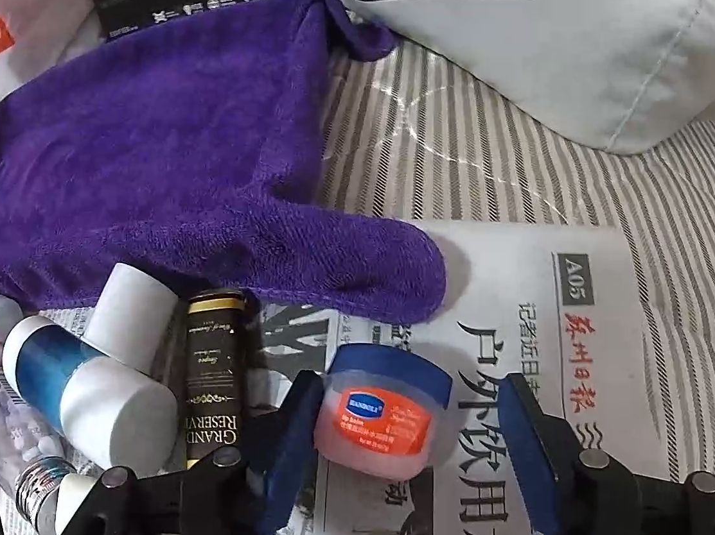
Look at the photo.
Query: Reply with right or left: which side of the balm jar is the purple towel @ [169, 152] on in the image?
Result: left
Query: Does the balm jar have a width below 2 centimeters?
Result: nope
Query: i need to know: does the purple towel @ [169, 152] go farther from the camera or closer to the camera when it's moved to the balm jar?
Result: closer
Query: To be placed on the purple towel @ [169, 152], does the balm jar have to go down or up in the frame?
Result: up
